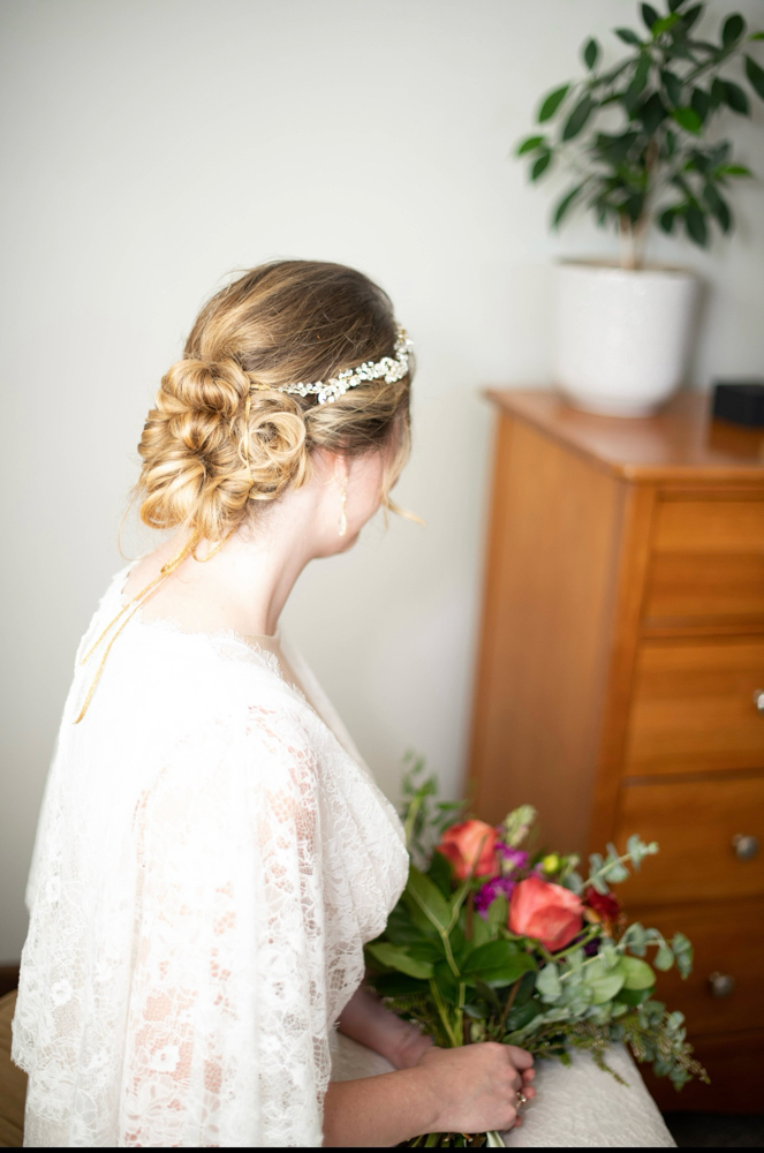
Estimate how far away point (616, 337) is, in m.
1.506
